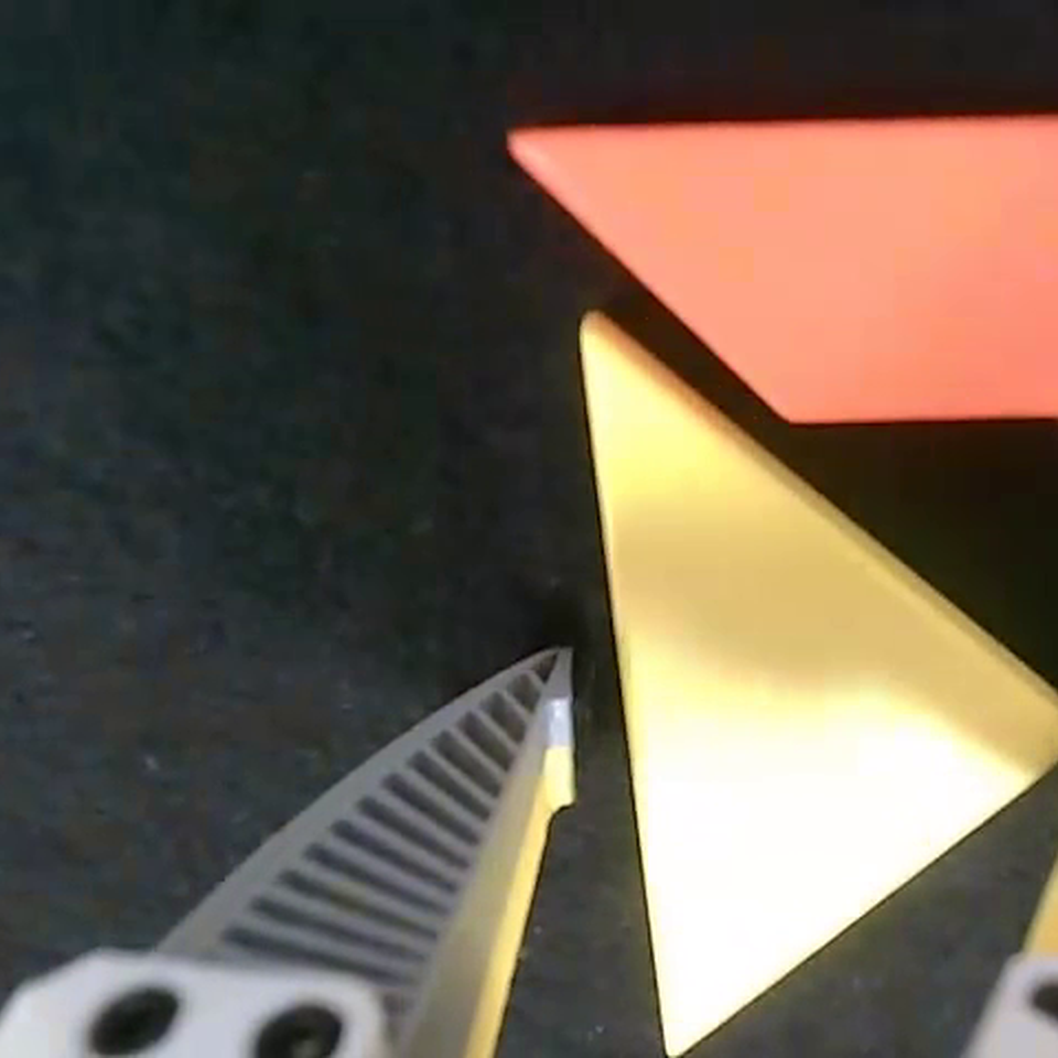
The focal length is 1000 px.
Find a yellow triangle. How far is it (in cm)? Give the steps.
Position in the image: (832, 726)
Endpoints: (623, 685), (995, 641)
Apparent size = sqrt((995 - 623)^2 + (685 - 641)^2) = 375 px
Real size: about 4.1 cm
Depth = focal length * real size / apparent size = 1000 * 4.1 / 375 = 10.9 cm
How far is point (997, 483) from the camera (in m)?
0.105
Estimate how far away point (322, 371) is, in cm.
10.1
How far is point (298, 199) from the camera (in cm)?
9.4
